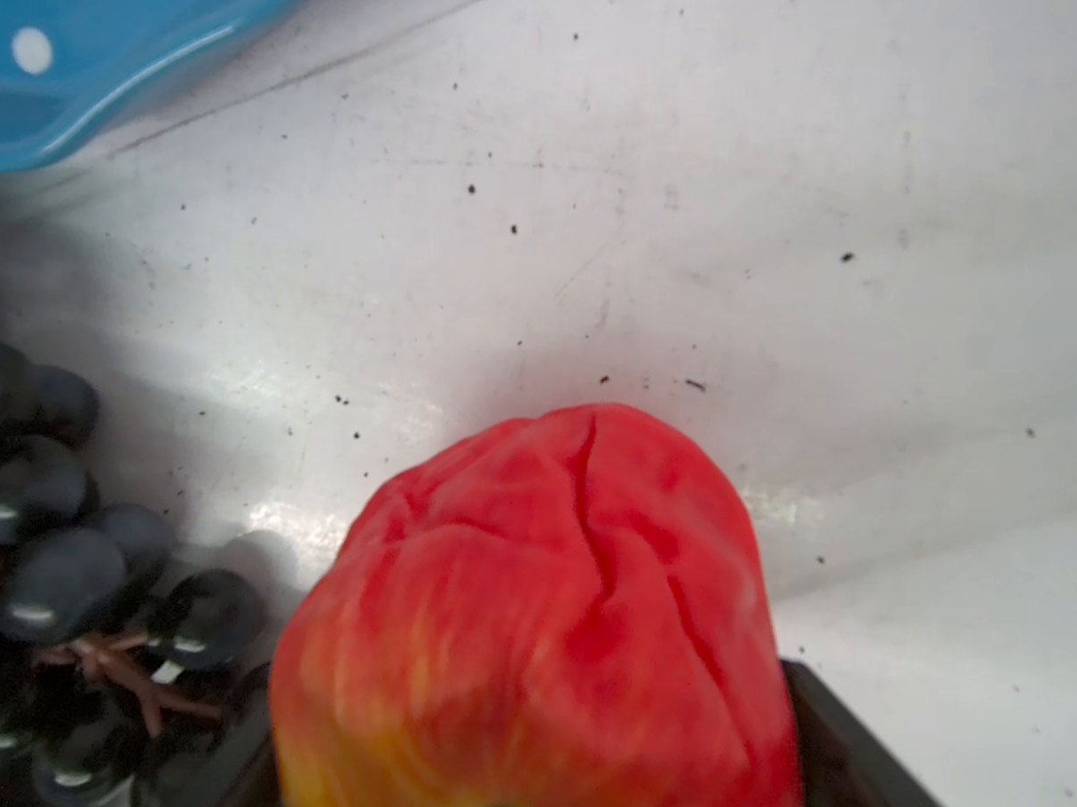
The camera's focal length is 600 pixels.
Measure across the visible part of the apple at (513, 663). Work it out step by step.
Real span ≈ 6.0 cm
Edges: (274, 663), (779, 663)
Span in pixels = 779 − 274 = 505 px
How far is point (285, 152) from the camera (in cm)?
11.5
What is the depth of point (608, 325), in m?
0.118
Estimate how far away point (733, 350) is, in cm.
11.8
